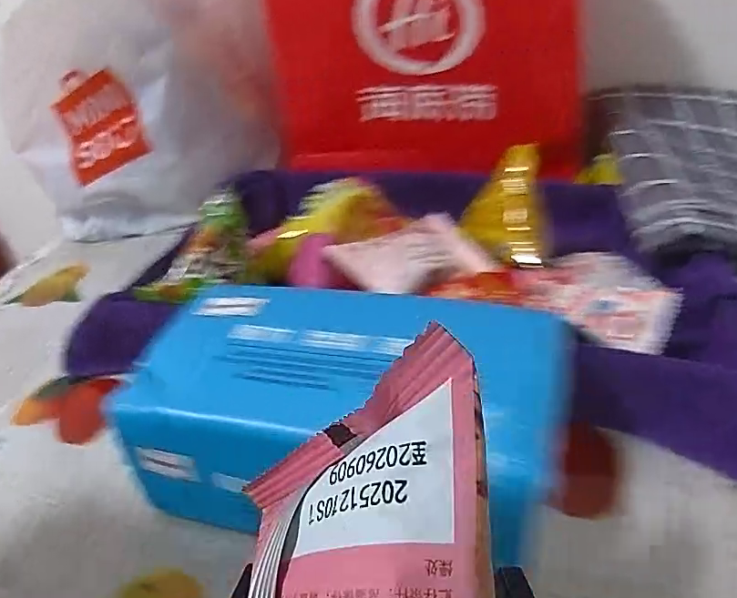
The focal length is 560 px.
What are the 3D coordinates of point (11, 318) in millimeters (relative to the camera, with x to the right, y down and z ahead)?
(-286, -1, 388)

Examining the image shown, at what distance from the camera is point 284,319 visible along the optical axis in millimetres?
210

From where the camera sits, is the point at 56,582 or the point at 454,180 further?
the point at 454,180

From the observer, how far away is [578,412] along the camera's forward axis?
0.226 metres

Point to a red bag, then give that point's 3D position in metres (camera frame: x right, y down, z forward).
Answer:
(419, 17), at (0.034, -0.204, 0.365)

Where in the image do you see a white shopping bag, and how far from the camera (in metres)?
(98, 89), 0.411 metres

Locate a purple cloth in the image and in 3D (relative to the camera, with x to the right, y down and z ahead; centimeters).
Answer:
(690,382), at (13.0, 2.8, 19.9)

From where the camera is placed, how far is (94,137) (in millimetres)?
440

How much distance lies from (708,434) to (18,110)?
0.584m

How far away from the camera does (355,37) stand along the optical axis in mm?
386

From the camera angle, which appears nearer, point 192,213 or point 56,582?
point 56,582

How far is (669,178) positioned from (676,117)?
128mm

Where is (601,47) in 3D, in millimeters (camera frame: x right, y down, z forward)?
(199, -237, 438)

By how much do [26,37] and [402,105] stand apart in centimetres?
32.0

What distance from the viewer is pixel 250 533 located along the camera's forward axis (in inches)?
7.61

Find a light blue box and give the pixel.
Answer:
(335, 410)

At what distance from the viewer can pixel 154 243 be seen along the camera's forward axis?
0.460 meters

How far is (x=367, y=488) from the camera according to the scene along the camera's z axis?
0.083 meters

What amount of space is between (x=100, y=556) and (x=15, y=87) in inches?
17.44

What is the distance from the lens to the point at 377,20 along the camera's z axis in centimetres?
37.4

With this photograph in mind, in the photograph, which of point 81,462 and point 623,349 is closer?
point 623,349
